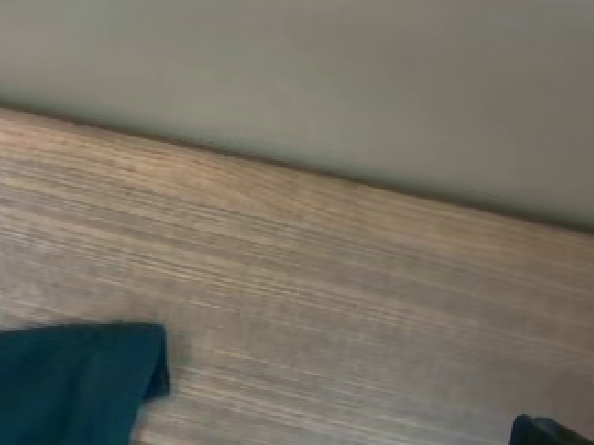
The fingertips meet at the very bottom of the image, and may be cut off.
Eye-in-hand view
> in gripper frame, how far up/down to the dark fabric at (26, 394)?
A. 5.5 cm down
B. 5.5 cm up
A. 5.5 cm down
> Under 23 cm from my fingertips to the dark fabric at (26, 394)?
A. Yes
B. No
A. Yes
